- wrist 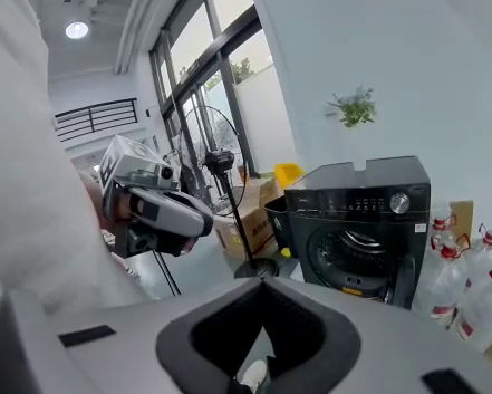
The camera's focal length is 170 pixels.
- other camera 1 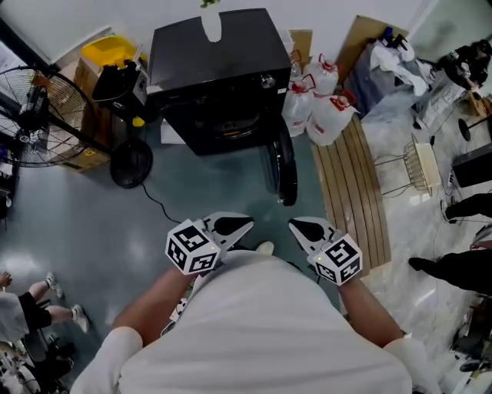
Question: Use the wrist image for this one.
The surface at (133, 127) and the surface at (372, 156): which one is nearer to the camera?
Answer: The surface at (372, 156).

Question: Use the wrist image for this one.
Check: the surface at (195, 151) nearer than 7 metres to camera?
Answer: Yes.

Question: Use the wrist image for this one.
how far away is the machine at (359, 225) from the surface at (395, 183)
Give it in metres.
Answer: Around 0.20 metres.

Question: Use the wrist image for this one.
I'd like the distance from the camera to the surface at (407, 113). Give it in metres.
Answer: Around 0.71 metres.

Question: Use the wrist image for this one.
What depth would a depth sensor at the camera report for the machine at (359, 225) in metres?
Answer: Around 0.54 metres.

